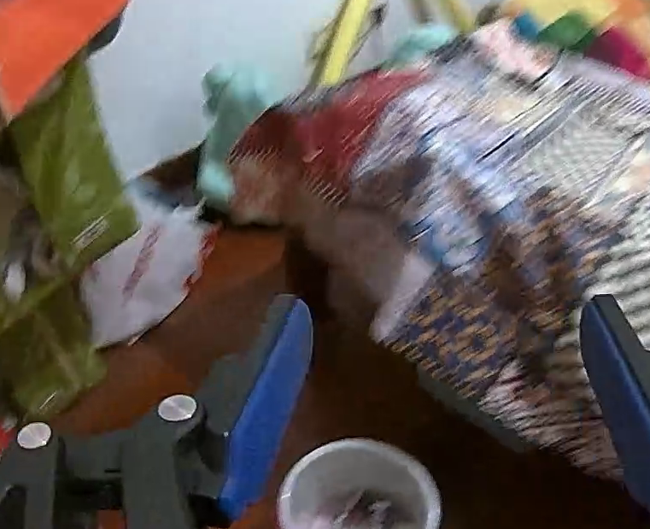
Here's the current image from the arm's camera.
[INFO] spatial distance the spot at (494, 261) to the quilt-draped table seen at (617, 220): 6 in
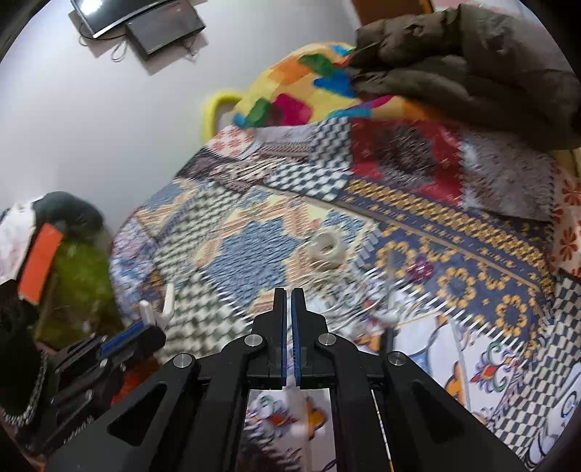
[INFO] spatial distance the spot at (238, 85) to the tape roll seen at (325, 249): 55 in
